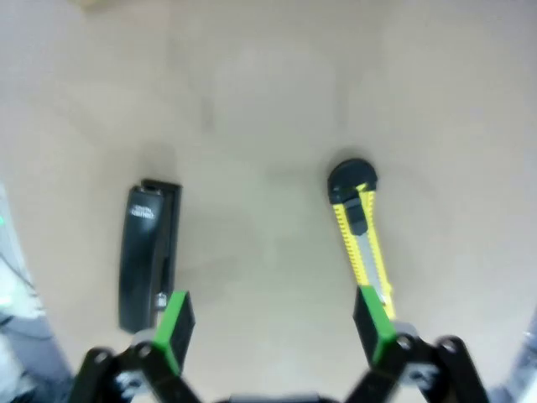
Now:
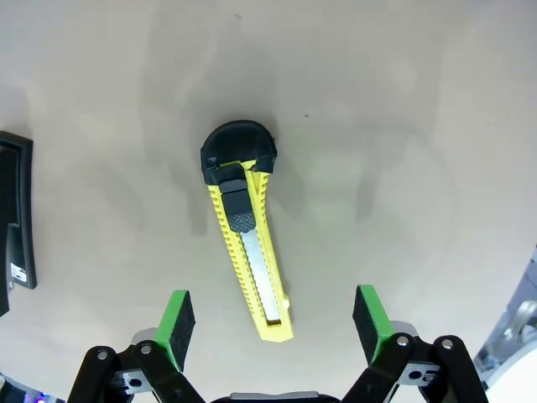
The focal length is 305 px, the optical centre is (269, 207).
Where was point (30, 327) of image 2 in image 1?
hidden
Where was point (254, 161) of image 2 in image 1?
[364, 185]
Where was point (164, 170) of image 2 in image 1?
[299, 199]
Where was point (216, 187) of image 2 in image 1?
[341, 205]
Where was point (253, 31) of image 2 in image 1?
[351, 97]
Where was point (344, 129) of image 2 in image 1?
[415, 156]
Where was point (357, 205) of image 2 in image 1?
[428, 206]
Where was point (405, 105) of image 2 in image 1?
[450, 133]
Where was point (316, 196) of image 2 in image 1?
[402, 204]
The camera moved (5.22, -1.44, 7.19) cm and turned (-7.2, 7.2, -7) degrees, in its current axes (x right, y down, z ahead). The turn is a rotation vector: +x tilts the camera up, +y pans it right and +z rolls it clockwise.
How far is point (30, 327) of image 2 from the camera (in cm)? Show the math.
In image 1: hidden, so can't triangulate
Estimated depth ~ 20.7 cm
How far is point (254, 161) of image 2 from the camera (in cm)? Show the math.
In image 1: (364, 185)
Lens distortion: small
With the camera's turn undone = (364, 185) rotated by (7.2, -7.2, 7) degrees = (329, 157)
Parallax in x = 329 - 254 = 75 px
Pixels from centre = 329 - 269 = 60 px
Depth = (focal length * move right - pixels from centre * move ahead) / parallax = (305 * 5.22 - 60 * 7.19) / 75 = (1592.1 - 431.4) / 75 = 1160.7 / 75 = 15.5 cm
